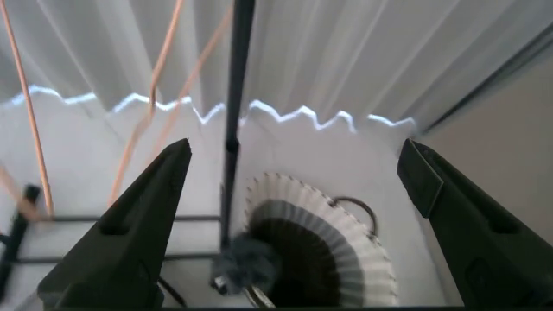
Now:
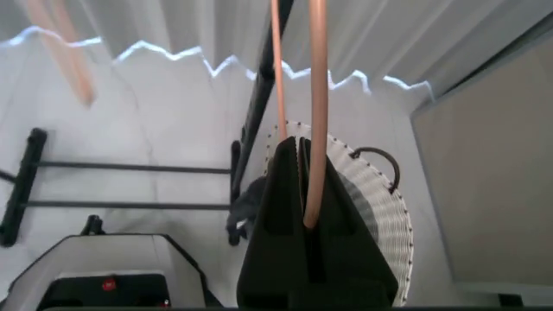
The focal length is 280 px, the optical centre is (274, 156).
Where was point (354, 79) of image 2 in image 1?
[340, 119]
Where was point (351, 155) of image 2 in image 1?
[330, 204]
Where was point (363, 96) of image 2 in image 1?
[349, 135]
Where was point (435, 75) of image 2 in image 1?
[419, 111]
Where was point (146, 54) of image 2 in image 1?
[139, 106]
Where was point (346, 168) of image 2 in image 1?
[327, 215]
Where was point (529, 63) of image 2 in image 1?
[500, 103]
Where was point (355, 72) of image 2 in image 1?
[340, 113]
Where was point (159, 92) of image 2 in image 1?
[150, 141]
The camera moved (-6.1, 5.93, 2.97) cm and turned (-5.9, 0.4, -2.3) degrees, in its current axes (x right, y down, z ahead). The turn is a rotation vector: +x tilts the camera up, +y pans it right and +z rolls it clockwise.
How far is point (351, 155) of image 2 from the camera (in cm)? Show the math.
Match in image 1: (330, 204)
Lens distortion: small
With the camera's turn undone = (330, 204) rotated by (5.9, -0.4, 2.3) degrees = (326, 177)
Shift in x = 326 - 351 = -25 px
Pixels from centre = 326 - 274 = 52 px
Depth = (focal length * move right - pixels from centre * move ahead) / shift = (280 * (-6.1) - 52 * 2.97) / (-25) = (-1708 - 154.44) / (-25) = -1862.44 / (-25) = 74.5 cm
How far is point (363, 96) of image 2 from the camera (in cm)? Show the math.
Match in image 1: (349, 135)
Lens distortion: small
With the camera's turn undone = (349, 135) rotated by (5.9, -0.4, 2.3) degrees = (349, 109)
Shift in x = 349 - 363 = -14 px
Pixels from centre = 349 - 274 = 75 px
Depth = (focal length * move right - pixels from centre * move ahead) / shift = (280 * (-6.1) - 75 * 2.97) / (-14) = (-1708 - 222.75) / (-14) = -1930.75 / (-14) = 137.9 cm
